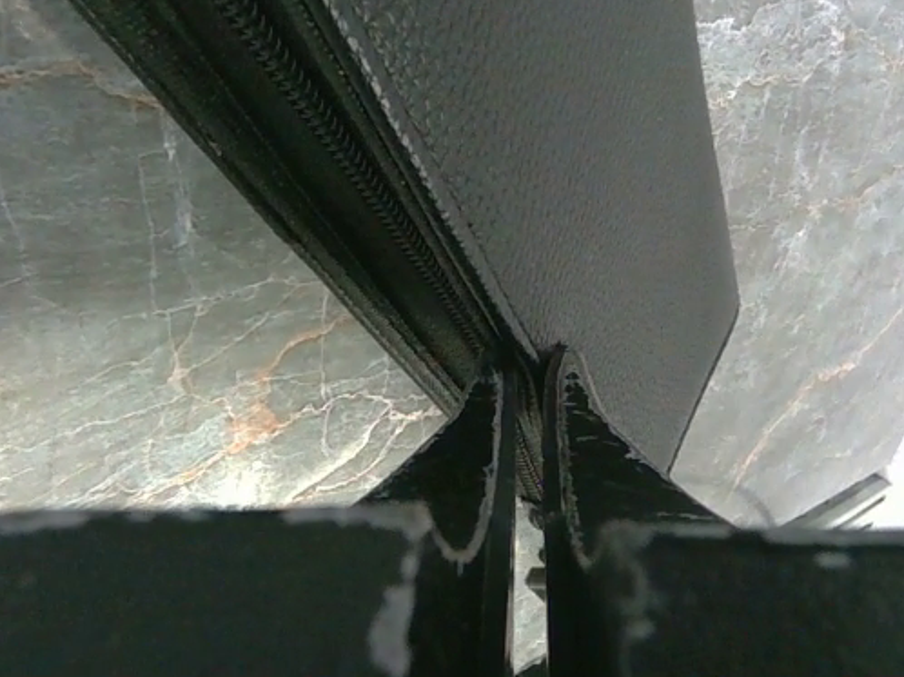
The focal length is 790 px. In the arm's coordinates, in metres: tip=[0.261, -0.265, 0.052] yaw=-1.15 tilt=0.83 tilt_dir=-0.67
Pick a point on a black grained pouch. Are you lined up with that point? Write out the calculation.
Black grained pouch: pixel (387, 4)
Where the gripper would land if it went straight down: (394, 282)
Gap right in the picture ≈ -0.013 m
Gap up in the picture ≈ 0.066 m
Picture right, in the arm's axes = (cos(yaw), sin(yaw)) = (cos(-1.15), sin(-1.15)) = (0.408, -0.913)
Picture up, in the arm's axes = (-sin(yaw), cos(yaw)) = (0.913, 0.408)
Move = gap right × picture right + gap up × picture up = -0.013 × (0.408, -0.913) + 0.066 × (0.913, 0.408) = (0.055, 0.039) m
Target = tip + move = (0.261, -0.265) + (0.055, 0.039) = (0.316, -0.226) m
Length of the move = √(0.055² + 0.039²) = 0.067 m
Lined up (within 0.02 m)? 0.067 ≥ 0.02, so no
